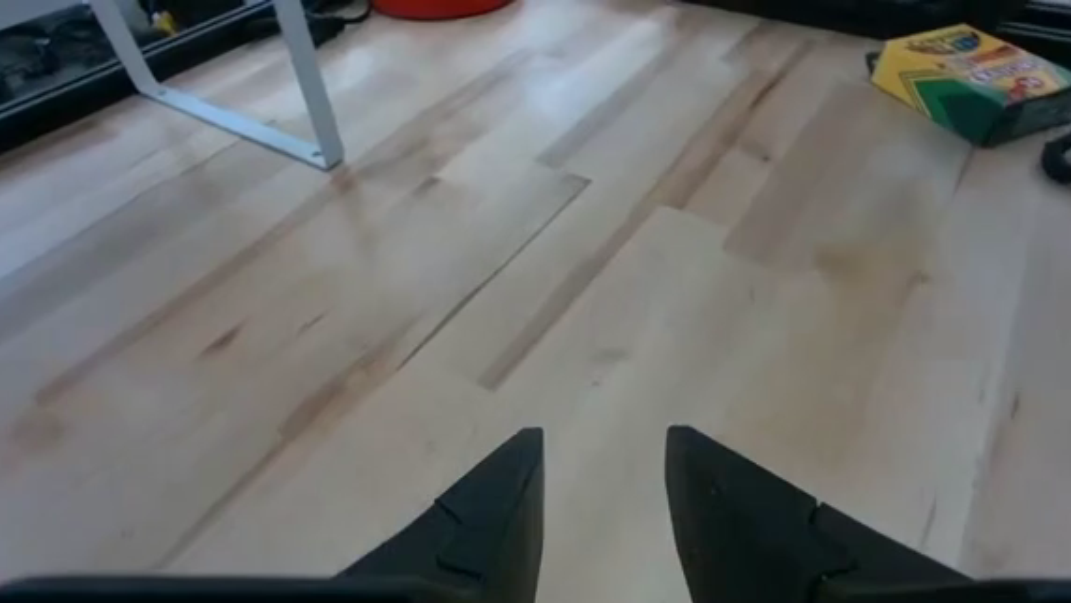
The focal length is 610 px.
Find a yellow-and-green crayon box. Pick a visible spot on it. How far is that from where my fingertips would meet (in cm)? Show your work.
Where the fingertips would meet: at (608, 449), depth ~ 11.0 cm
Yellow-and-green crayon box: at (993, 92), depth ~ 35.3 cm
Forward = object depth - fingertip depth = 35.3 - 11.0 = 24.3 cm
Right of the fingertips ~ 25.0 cm
Down from the fingertips ~ -16.7 cm
Straight-line distance = sqrt(forward**2 + right**2 + down**2) = sqrt(24.3**2 + 25.0**2 + (-16.7)**2) = 38.7 cm
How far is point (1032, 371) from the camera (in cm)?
25.2
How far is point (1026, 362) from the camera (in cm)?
25.6
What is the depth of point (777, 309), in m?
0.282
